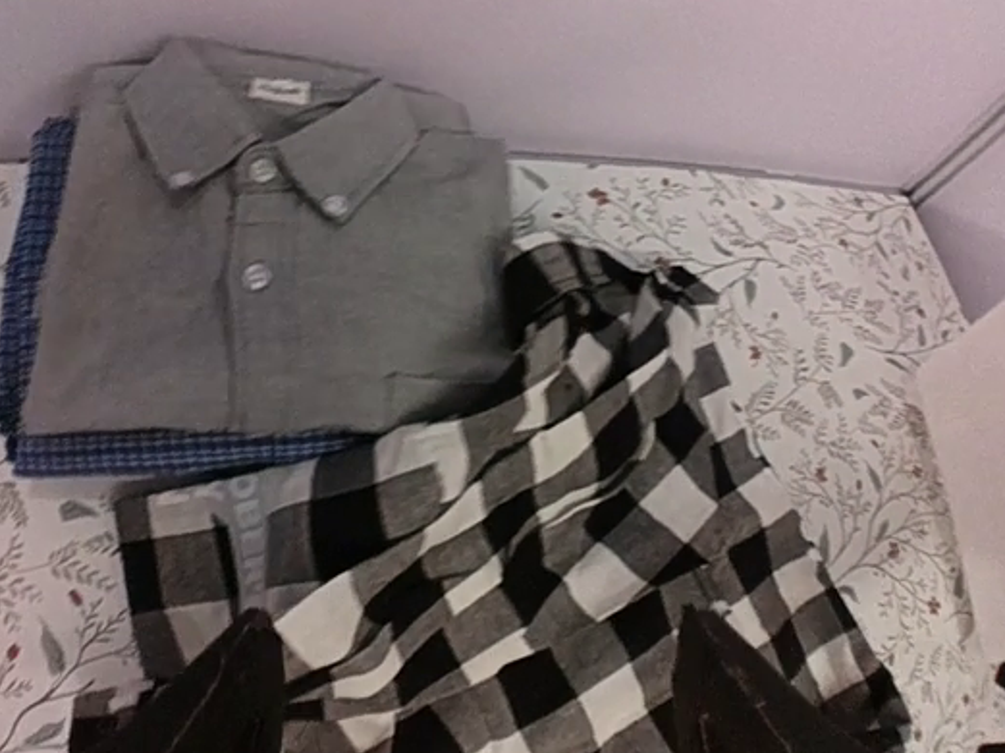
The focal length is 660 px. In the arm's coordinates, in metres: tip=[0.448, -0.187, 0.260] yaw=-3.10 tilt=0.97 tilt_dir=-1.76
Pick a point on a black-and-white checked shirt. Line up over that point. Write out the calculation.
Black-and-white checked shirt: pixel (475, 584)
Spot straight below the gripper: (339, 633)
Gap right in the picture ≈ 0.075 m
Gap up in the picture ≈ 0.028 m
Picture right, in the arm's axes = (cos(yaw), sin(yaw)) = (cos(-3.10), sin(-3.10)) = (-0.999, -0.042)
Picture up, in the arm's axes = (-sin(yaw), cos(yaw)) = (0.042, -0.999)
Move = gap right × picture right + gap up × picture up = 0.075 × (-0.999, -0.042) + 0.028 × (0.042, -0.999) = (-0.074, -0.031) m
Target = tip + move = (0.448, -0.187) + (-0.074, -0.031) = (0.374, -0.218) m
Length of the move = √((-0.074)² + (-0.031)²) = 0.080 m
Already lined up (within 0.02 m)? 0.080 ≥ 0.02, so no
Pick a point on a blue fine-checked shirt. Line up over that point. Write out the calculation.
Blue fine-checked shirt: pixel (85, 452)
Spot straight below the gripper: (339, 633)
Gap right in the picture ≈ -0.126 m
Gap up in the picture ≈ 0.070 m
Picture right, in the arm's axes = (cos(yaw), sin(yaw)) = (cos(-3.10), sin(-3.10)) = (-0.999, -0.042)
Picture up, in the arm's axes = (-sin(yaw), cos(yaw)) = (0.042, -0.999)
Move = gap right × picture right + gap up × picture up = -0.126 × (-0.999, -0.042) + 0.070 × (0.042, -0.999) = (0.129, -0.065) m
Target = tip + move = (0.448, -0.187) + (0.129, -0.065) = (0.577, -0.252) m
Length of the move = √(0.129² + (-0.065)²) = 0.144 m
Already lined up (within 0.02 m)? 0.144 ≥ 0.02, so no
